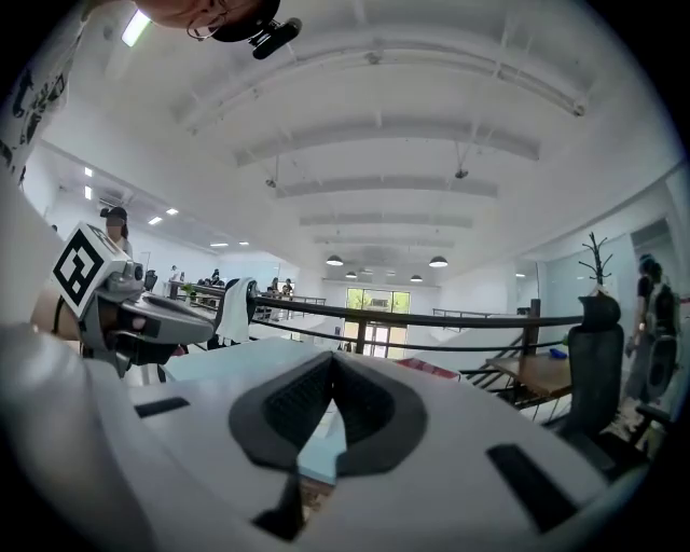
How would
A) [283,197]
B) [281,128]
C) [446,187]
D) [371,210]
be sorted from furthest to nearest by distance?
[371,210]
[283,197]
[446,187]
[281,128]

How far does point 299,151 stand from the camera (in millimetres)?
2602

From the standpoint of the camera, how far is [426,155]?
2.38 metres

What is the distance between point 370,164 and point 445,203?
2.26 metres

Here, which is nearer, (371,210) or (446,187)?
(446,187)

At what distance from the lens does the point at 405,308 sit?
621.5cm

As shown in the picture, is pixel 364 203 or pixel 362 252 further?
pixel 362 252

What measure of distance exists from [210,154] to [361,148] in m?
2.84

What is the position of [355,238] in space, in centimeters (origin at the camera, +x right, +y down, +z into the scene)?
(55.1, -124.8, 567.2)

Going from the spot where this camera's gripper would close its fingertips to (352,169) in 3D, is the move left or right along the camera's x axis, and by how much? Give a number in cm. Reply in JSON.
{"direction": "right", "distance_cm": 26.5}

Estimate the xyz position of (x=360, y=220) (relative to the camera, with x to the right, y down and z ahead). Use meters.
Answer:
(0.632, -1.615, 4.750)

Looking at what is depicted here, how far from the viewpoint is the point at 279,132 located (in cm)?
206.9

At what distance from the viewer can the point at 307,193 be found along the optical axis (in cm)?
368.9

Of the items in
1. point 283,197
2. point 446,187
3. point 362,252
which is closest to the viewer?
point 446,187

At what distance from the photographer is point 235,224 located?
3097 mm

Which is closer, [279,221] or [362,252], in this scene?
[279,221]

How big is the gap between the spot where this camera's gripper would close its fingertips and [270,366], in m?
0.73

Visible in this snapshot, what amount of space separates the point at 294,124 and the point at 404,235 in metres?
4.54

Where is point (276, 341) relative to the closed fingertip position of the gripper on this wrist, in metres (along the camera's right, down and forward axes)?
(-0.426, 0.410, 0.927)

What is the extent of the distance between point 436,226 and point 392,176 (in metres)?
2.38

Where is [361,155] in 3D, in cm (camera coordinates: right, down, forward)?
(41.5, -222.0, 265.4)

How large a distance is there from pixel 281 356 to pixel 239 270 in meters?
5.60

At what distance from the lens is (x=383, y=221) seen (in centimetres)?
461.2

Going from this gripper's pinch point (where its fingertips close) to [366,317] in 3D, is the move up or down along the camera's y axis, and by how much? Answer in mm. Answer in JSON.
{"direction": "down", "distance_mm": 262}

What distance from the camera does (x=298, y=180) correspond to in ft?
11.41

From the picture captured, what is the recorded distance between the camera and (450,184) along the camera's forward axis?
9.490 ft

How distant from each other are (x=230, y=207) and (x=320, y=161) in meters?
2.09
